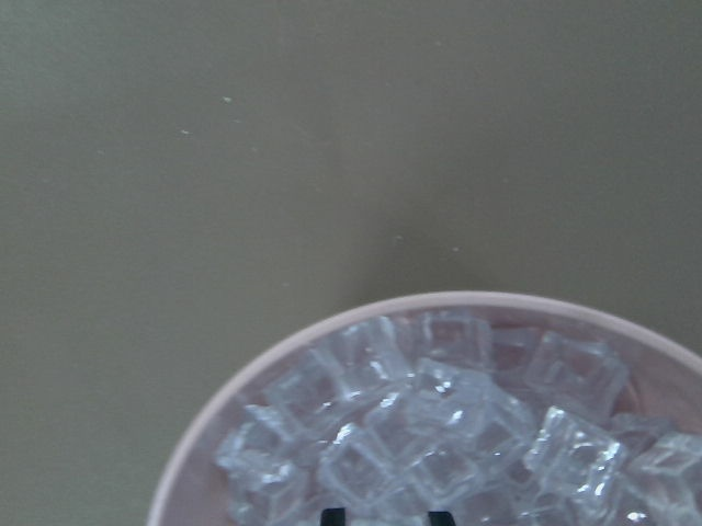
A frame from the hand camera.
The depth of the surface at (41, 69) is 24 centimetres.
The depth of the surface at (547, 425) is 18 centimetres.
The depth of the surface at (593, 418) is 18 centimetres.
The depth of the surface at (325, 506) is 19 centimetres.
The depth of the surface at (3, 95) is 24 centimetres.
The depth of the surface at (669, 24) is 20 centimetres.
